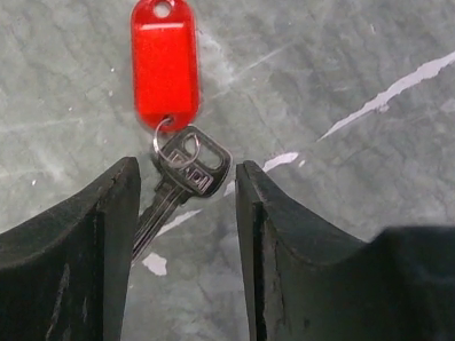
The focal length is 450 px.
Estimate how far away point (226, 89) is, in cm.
16.2
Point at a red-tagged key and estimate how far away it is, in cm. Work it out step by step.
Pixel: (162, 22)
Edge pixels: (133, 63), (196, 60)
Span in pixels = √((196 − 133)² + (63 − 60)²) = 63 px
Physical span ≈ 2.1 cm
Depth = focal length × physical span / span in pixels = 450 × 2.1 / 63 = 15.0 cm
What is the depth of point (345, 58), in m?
0.170
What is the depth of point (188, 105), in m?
0.154
